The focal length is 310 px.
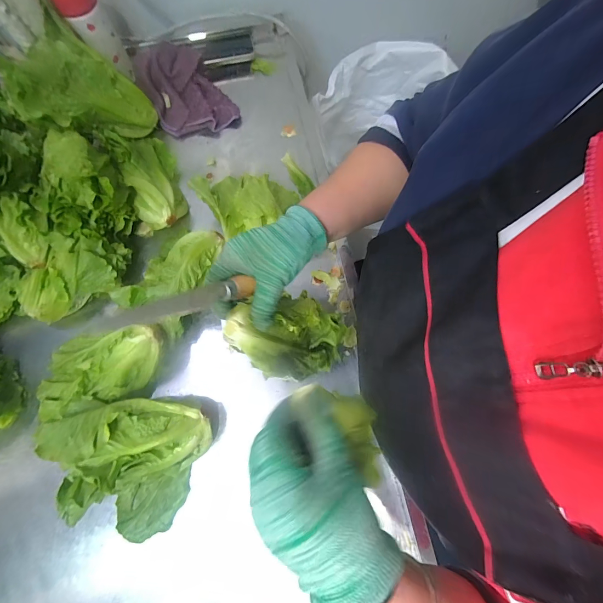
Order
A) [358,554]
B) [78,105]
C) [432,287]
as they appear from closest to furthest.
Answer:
[358,554]
[432,287]
[78,105]

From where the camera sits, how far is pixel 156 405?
1.289ft

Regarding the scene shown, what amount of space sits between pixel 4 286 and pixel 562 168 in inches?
25.36

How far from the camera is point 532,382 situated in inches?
7.41

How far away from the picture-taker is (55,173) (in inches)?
16.23

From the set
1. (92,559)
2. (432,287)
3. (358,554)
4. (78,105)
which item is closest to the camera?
(358,554)

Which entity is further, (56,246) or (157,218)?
(157,218)

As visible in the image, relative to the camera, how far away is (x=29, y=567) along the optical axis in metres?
0.407

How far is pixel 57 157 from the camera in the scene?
0.419 m

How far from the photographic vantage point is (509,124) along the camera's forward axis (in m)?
0.188

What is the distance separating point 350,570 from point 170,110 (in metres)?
0.695

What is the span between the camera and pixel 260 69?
617 mm

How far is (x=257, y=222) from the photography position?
463 millimetres

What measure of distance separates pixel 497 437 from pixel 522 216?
0.132 m

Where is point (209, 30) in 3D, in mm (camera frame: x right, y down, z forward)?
(-186, -549, 635)

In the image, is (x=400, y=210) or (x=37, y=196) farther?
(x=37, y=196)

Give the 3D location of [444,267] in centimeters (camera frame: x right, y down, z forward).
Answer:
(10.3, -2.5, 22.6)

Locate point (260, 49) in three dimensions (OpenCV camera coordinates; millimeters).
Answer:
(-88, -534, 664)

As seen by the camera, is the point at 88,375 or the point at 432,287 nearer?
the point at 432,287

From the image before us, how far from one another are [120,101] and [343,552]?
0.646m

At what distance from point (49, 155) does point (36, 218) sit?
9.1cm

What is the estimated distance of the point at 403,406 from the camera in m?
0.238

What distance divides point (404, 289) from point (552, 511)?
156mm
